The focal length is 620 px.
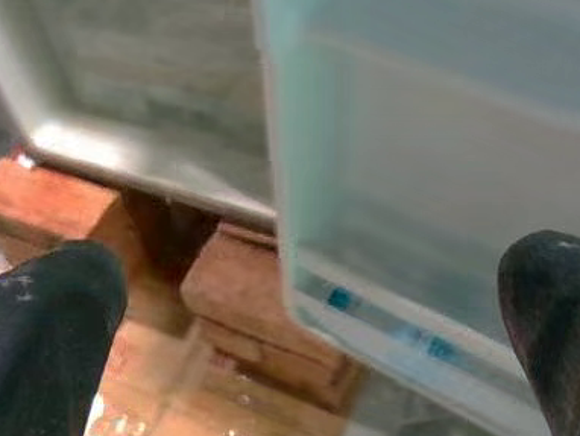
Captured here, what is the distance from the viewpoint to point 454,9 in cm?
35.4

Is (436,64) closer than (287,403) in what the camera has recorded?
Yes

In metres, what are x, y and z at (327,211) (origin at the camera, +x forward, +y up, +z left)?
(0.558, 0.005, -0.033)

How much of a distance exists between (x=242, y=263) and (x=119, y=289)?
70.2cm

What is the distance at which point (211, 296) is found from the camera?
77.4 cm

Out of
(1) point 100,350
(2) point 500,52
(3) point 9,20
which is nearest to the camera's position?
(1) point 100,350

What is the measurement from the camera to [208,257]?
806 mm

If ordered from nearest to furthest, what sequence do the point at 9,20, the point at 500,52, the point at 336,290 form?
1. the point at 500,52
2. the point at 336,290
3. the point at 9,20

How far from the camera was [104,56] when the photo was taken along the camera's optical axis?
798 millimetres

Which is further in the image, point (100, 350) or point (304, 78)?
point (304, 78)

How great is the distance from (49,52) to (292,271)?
1.617 ft

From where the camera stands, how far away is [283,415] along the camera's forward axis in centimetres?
87.3

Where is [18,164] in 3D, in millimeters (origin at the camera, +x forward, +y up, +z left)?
(909, 79, 404)

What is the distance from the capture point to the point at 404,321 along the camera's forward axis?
533 mm

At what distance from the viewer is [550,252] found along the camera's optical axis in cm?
9.2

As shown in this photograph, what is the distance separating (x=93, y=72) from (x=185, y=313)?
39.0 centimetres

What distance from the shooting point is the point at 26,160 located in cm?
91.0

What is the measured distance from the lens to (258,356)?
0.843 m

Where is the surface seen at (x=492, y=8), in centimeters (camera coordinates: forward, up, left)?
(35.0, 11.8, -11.4)

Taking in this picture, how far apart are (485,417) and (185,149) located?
51.6 cm

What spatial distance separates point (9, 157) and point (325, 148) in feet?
2.051

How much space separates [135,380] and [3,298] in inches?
35.16
